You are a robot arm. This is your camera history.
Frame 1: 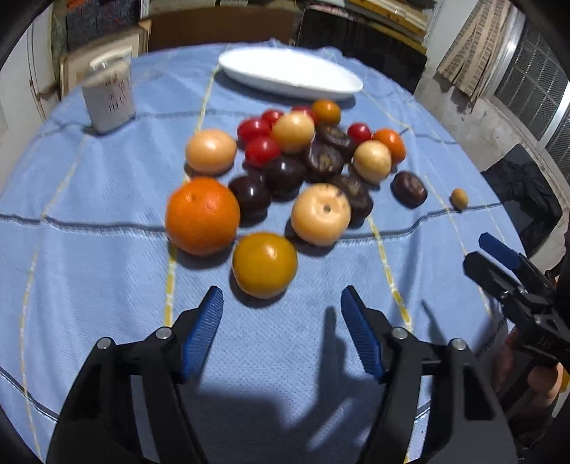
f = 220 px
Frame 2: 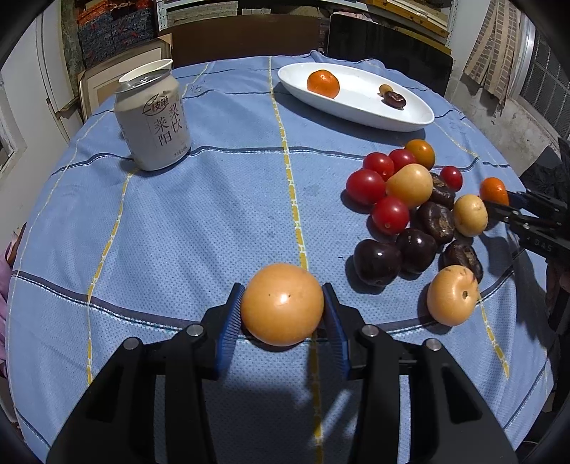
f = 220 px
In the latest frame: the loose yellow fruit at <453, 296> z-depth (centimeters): 10
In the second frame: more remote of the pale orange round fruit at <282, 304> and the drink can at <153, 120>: drink can
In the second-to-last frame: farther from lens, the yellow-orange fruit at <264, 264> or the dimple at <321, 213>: dimple
